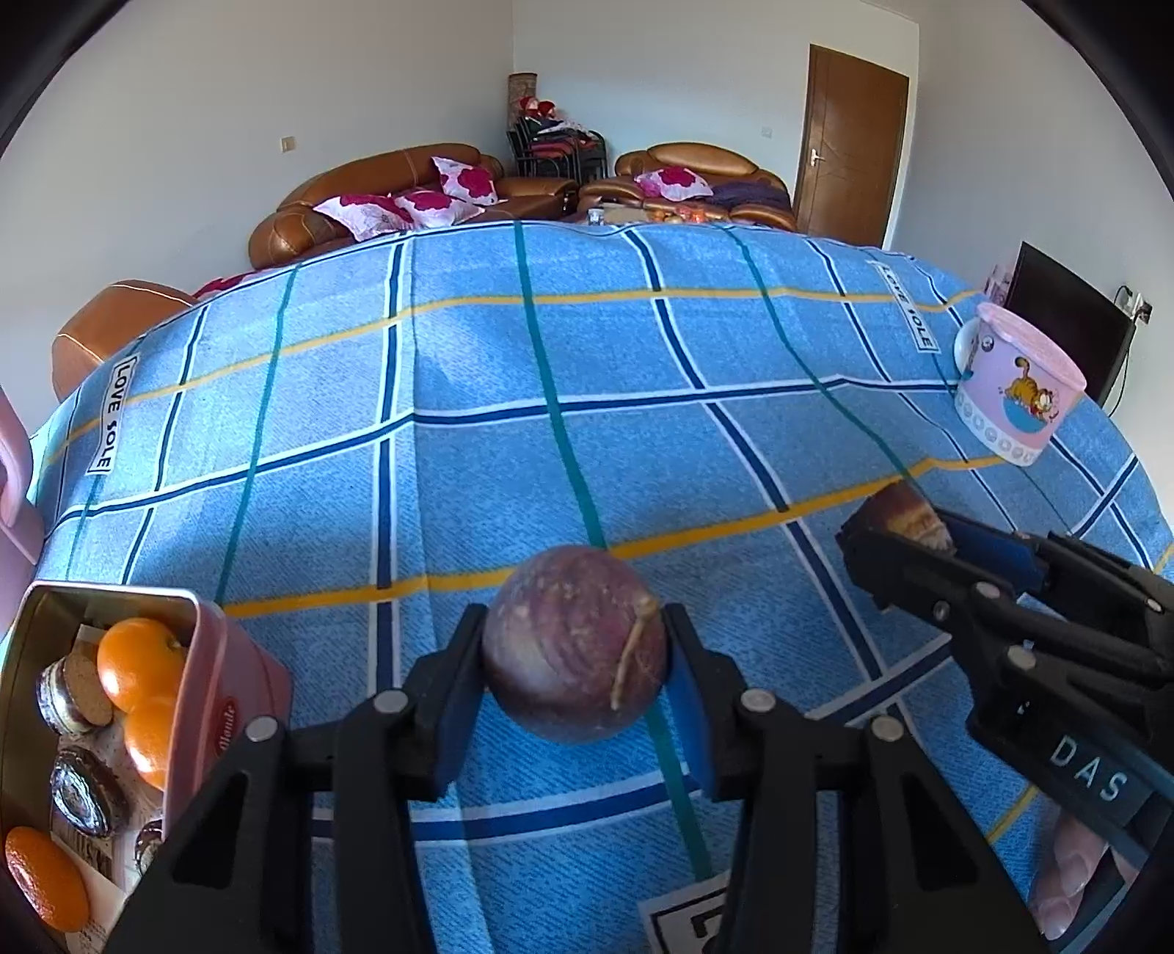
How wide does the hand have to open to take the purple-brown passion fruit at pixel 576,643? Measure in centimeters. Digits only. 4.1
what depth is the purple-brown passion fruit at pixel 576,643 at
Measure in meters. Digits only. 0.088
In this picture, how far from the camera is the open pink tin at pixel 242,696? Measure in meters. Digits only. 0.087
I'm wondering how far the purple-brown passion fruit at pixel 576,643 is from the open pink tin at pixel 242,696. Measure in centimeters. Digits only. 9.2
